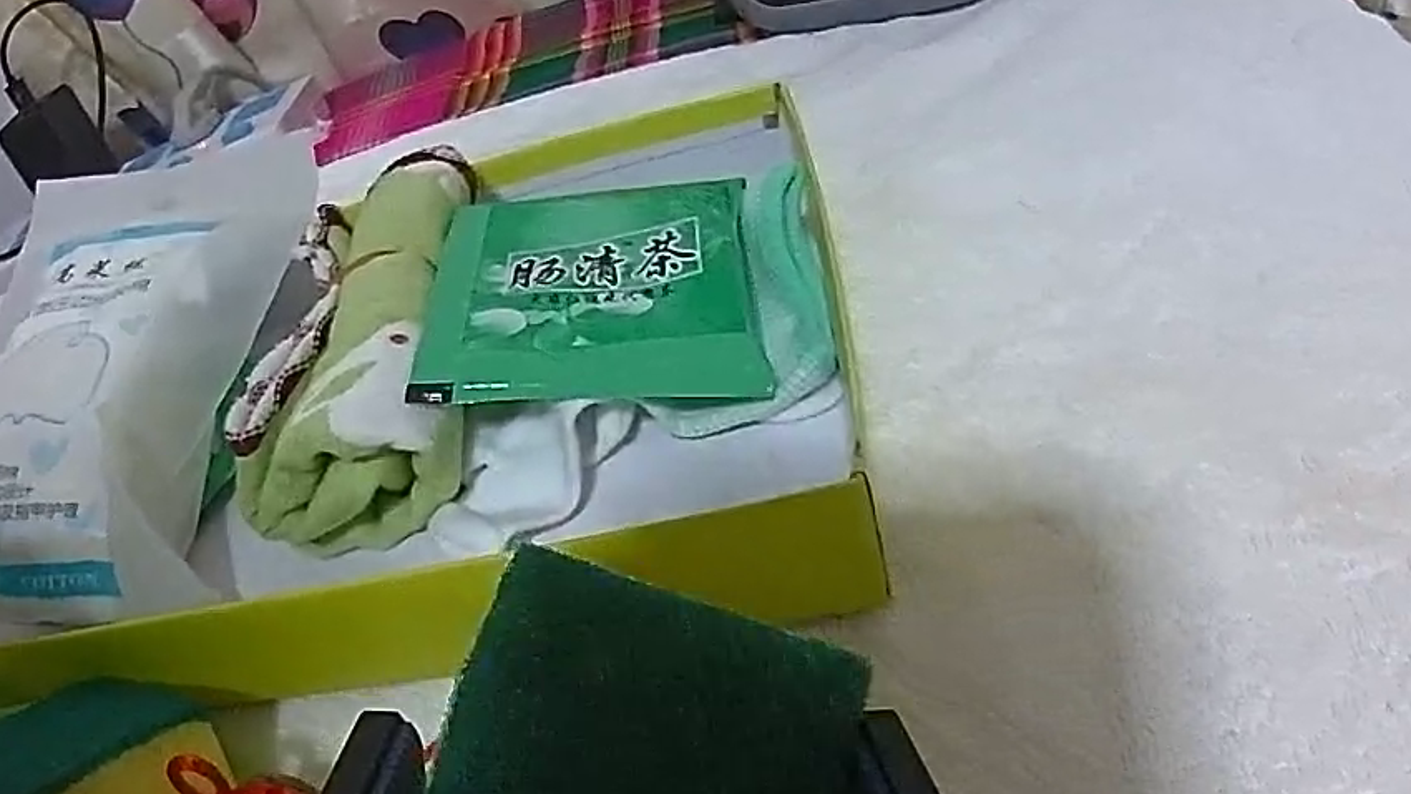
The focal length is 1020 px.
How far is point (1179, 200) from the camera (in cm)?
22.7
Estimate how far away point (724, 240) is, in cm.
22.0
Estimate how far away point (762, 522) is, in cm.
16.0
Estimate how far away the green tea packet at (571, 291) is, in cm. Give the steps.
Real size ≈ 7.1 cm
Edge pixels: (432, 294), (754, 289)
Size in pixels = sqrt((754 - 432)^2 + (294 - 289)^2) = 322 px
Distance = focal length * real size / size in pixels = 1020 * 7.1 / 322 = 22.5 cm
